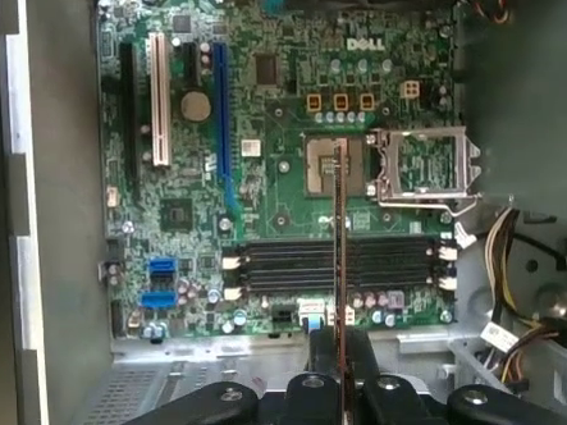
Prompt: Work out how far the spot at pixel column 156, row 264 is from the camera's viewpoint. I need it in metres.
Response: Estimated at 0.35 metres.

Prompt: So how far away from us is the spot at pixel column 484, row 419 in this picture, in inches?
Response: Roughly 4 inches.

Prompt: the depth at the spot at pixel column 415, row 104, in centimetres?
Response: Looks like 35 centimetres.

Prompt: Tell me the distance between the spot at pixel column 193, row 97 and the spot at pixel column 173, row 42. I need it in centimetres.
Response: Looks like 4 centimetres.

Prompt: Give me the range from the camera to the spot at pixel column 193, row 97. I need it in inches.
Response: The spot at pixel column 193, row 97 sits about 13 inches away.

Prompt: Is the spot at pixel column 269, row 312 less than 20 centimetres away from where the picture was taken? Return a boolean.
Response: False

